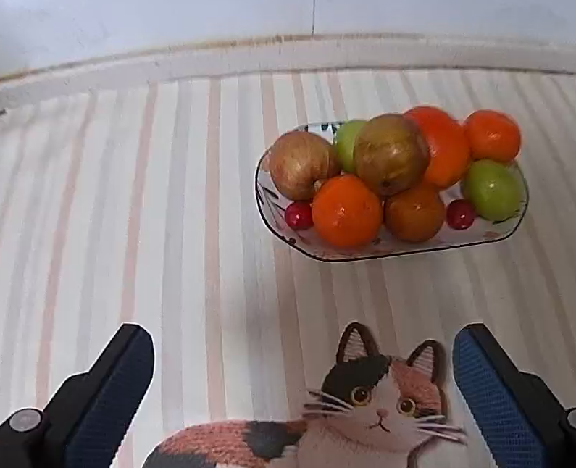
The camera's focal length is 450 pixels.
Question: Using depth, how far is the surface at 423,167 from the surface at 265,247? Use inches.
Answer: 6.2 in

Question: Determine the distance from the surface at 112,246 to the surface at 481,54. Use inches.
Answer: 20.2 in

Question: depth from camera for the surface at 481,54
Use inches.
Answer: 20.6 in

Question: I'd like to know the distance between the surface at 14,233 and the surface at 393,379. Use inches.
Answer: 15.8 in

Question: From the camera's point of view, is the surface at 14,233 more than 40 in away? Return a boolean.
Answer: false

